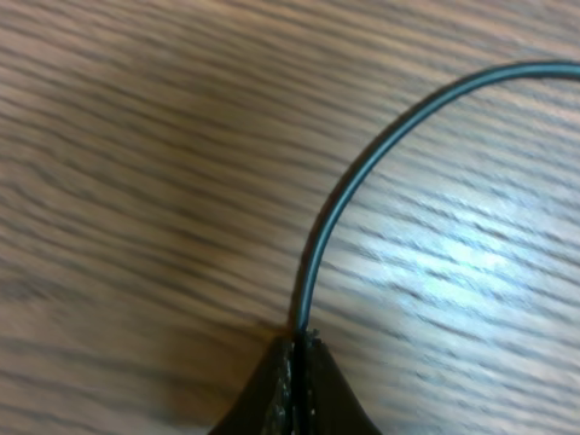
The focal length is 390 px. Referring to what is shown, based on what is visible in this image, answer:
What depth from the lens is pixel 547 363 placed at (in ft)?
0.319

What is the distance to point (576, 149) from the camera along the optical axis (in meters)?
0.098

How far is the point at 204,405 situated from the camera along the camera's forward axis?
10.1cm

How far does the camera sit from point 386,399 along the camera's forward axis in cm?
9.9

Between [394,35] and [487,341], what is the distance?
0.270 ft

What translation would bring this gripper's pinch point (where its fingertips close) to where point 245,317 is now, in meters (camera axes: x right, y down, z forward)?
(-0.013, -0.008, 0.006)

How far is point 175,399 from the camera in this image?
101mm

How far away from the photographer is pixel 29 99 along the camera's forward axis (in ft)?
0.344

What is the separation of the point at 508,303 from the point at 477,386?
0.073ft

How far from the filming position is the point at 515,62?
99 millimetres

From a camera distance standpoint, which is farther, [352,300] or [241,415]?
[352,300]

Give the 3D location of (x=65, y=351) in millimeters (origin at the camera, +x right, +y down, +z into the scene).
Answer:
(-58, 35, 103)

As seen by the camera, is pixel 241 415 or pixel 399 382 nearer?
pixel 241 415

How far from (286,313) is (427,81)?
7.0 centimetres

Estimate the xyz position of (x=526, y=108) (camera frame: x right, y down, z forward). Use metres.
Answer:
(0.061, -0.028, 0.099)

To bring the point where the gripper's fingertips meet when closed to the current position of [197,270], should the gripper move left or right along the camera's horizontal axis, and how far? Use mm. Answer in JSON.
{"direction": "left", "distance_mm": 26}

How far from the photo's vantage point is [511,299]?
9.8cm

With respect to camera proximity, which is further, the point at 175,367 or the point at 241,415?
the point at 175,367

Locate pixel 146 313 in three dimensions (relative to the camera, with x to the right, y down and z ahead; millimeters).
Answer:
(-37, 25, 102)

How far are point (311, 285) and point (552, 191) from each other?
2.62 inches

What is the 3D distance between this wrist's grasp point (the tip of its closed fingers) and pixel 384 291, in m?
0.027

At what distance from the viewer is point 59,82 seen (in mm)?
105

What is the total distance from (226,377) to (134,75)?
3.22 inches

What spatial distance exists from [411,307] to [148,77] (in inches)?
3.56
